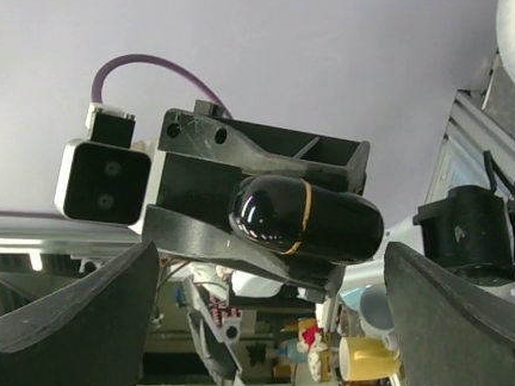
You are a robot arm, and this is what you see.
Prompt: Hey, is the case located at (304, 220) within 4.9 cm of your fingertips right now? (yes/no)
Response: Yes.

